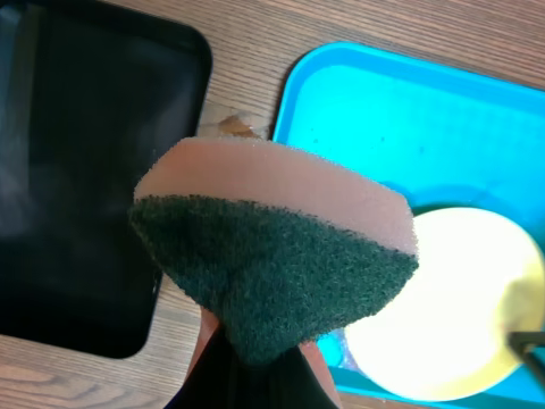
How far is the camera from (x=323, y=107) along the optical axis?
320mm

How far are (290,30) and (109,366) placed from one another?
347 mm

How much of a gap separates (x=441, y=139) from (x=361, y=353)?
210 mm

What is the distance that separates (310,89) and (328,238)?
274 millimetres

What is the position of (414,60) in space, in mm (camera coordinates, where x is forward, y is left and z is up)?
(313, -118, 120)

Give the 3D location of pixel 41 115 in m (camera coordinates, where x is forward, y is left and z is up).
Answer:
(0.296, 0.193, 0.075)

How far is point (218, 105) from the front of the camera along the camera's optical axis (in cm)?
31.2

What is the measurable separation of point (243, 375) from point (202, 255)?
0.024 meters

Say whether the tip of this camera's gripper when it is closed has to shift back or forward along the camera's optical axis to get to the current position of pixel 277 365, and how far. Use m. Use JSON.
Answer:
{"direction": "back", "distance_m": 0.027}

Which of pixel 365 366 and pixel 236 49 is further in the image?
pixel 365 366

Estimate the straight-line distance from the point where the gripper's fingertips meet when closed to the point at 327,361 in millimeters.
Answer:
299

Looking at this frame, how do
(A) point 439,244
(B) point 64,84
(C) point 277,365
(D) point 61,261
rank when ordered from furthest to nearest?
(A) point 439,244, (D) point 61,261, (B) point 64,84, (C) point 277,365

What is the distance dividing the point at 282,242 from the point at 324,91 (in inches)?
10.92

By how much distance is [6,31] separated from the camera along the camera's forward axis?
11.07 inches

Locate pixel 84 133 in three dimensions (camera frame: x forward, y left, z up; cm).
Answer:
(30.2, 15.9, 6.0)

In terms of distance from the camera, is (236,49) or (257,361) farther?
(236,49)

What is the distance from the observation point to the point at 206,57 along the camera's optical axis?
29.0 cm

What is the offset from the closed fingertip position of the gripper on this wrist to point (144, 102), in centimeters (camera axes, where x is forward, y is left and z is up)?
(20.8, 10.1, 11.9)

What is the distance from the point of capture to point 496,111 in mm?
337

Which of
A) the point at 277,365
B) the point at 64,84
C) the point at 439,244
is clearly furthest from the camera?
the point at 439,244

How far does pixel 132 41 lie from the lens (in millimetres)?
294

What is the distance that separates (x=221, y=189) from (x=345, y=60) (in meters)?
0.283

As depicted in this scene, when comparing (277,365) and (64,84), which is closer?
(277,365)

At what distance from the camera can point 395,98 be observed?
325mm

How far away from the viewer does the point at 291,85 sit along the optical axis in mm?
304

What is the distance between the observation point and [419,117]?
1.083ft

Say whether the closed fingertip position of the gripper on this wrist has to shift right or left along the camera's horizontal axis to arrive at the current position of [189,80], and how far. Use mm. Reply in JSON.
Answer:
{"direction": "left", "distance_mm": 63}
